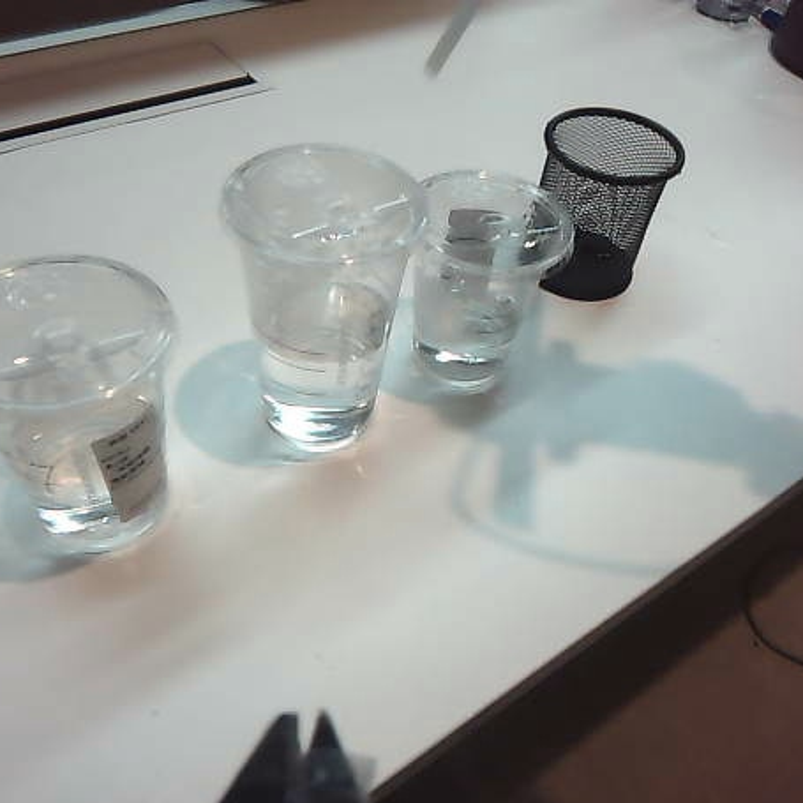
- the white label sticker @ (x=129, y=457) depth from viewpoint (m): 0.355
- approach-axis distance from the jaw tips to the labelled cup @ (x=52, y=345) (m): 0.233
- lateral correction for the white label sticker @ (x=129, y=457): left
- hand lateral shift for the labelled cup @ (x=52, y=345) (m): left 0.126
